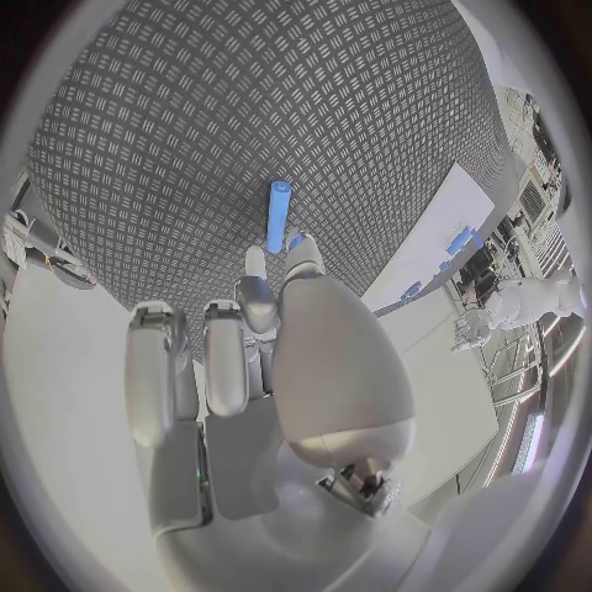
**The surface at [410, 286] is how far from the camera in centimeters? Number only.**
42.1

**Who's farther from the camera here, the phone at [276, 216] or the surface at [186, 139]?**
No phone in this image.

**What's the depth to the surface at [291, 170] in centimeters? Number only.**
10.7

